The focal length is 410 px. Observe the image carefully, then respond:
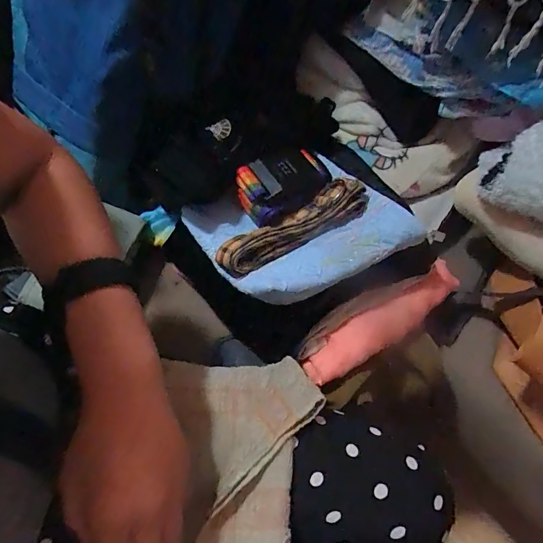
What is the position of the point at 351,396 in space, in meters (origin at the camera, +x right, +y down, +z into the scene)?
(0.082, 0.127, 0.411)

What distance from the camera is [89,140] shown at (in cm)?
52.2

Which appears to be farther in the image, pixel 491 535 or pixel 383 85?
pixel 491 535

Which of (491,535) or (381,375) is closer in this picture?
(381,375)

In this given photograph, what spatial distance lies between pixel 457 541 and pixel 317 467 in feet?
1.947

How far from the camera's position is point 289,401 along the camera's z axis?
0.344 meters

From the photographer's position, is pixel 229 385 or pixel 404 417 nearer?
pixel 229 385

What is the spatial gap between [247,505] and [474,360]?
13.37 inches

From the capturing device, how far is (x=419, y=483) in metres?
0.322

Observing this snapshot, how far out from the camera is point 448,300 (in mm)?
546

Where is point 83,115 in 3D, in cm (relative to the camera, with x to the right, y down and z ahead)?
(-23.5, -19.4, 50.6)

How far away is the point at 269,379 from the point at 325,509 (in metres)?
0.109

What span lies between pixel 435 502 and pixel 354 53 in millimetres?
486

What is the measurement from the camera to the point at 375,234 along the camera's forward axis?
0.422 meters

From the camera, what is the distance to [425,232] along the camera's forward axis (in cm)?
43.3

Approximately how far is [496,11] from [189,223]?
0.387 m

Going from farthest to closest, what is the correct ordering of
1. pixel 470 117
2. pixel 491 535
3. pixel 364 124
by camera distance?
pixel 491 535
pixel 364 124
pixel 470 117

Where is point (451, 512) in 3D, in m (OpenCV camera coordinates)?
(0.142, 0.191, 0.321)

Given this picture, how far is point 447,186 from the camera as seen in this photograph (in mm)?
562

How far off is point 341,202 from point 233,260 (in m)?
0.137

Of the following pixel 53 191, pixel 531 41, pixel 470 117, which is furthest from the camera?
pixel 470 117

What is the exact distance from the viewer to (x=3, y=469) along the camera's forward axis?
0.263 metres

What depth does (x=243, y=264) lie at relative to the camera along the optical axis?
0.414 metres
